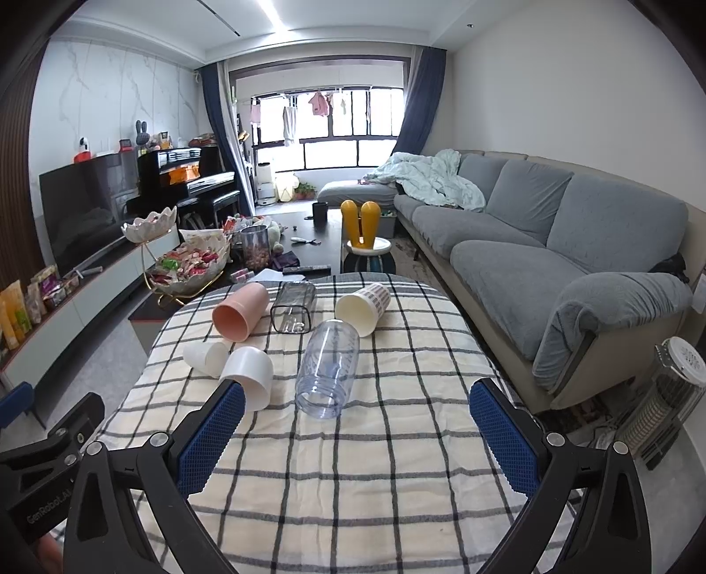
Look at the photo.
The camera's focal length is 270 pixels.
The depth of the spot at [385, 168] is 9 feet.
Of the spot at [358, 266] and the spot at [322, 182], the lower depth value goes to the spot at [358, 266].
Along the camera's viewing axis, the spot at [277, 136] is 12 feet out.
The range from the camera to the spot at [545, 166] is 4 feet.
As far as I can tell, the spot at [568, 269] is 3 feet from the camera.
The distance from the camera to the spot at [199, 122] is 8 feet.
Measured point to point, the spot at [545, 166] and the spot at [568, 269] are 3 feet apart.
